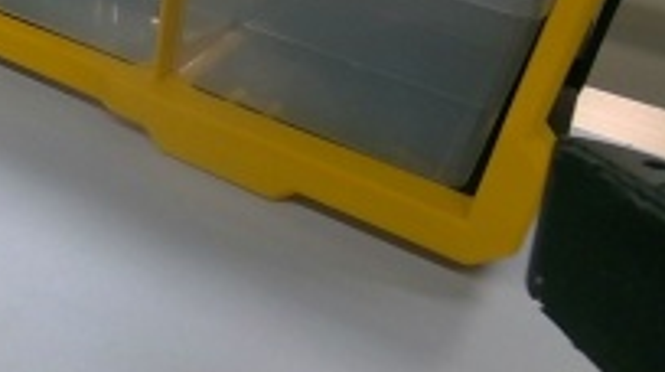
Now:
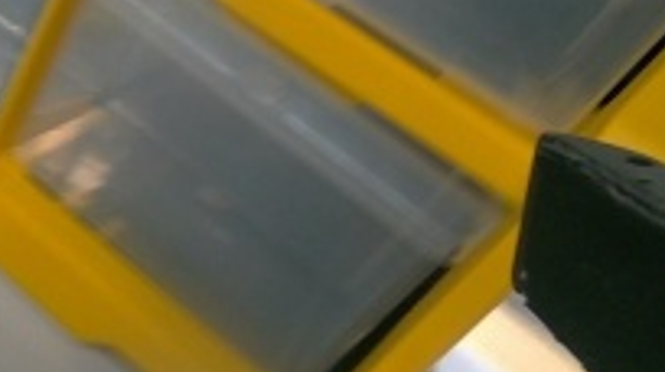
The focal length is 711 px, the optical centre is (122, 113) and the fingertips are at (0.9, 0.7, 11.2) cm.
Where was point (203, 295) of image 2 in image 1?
[362, 134]
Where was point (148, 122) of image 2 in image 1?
[279, 31]
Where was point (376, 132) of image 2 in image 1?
out of view
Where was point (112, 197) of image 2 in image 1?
[268, 86]
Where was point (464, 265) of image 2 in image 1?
[553, 14]
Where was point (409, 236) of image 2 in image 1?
[502, 10]
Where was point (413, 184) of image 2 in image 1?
out of view
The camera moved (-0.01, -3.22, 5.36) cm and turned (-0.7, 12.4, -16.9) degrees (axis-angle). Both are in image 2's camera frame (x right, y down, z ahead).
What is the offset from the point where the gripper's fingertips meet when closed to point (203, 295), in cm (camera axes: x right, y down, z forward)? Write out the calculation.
In image 1: (362, 134)
Lens distortion: small
With the camera's turn undone = (362, 134) rotated by (0.7, -12.4, 16.9) degrees = (188, 168)
Parallax in y = 168 - 295 = -127 px
Pixels from centre = 168 - 113 = 55 px
Depth = (focal length * move down - pixels from centre * move ahead) / parallax = (711 * (-3.22) - 55 * 5.36) / (-127) = (-2289.42 - 294.8) / (-127) = -2584.22 / (-127) = 20.3 cm
Right of the camera = (x - centre x) * depth / focal length = (203 - 122) * 20.3 / 711 = 2.3 cm
Down from the camera = (y - centre y) * depth / focal length = (295 - 113) * 20.3 / 711 = 5.2 cm
From the fingertips = (right, down, depth) - fingertips = (2.3, 5.2, 20.3) - (0.9, 0.7, 11.2) = (1.4, 4.5, 9.1) cm
Is that point where the fingertips would close? no
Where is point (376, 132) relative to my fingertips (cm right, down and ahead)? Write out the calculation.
In image 1: out of view, so can't triangulate
Estimated depth ~ 15.9 cm
Right of the camera = (x - centre x) * depth / focal length = (376 - 122) * 15.9 / 711 = 5.7 cm
Down from the camera = (y - centre y) * depth / focal length = (132 - 113) * 15.9 / 711 = 0.4 cm
From the fingertips = (right, down, depth) - fingertips = (5.7, 0.4, 15.9) - (0.9, 0.7, 11.2) = (4.8, -0.3, 4.7) cm
Is that point where the fingertips would close? no
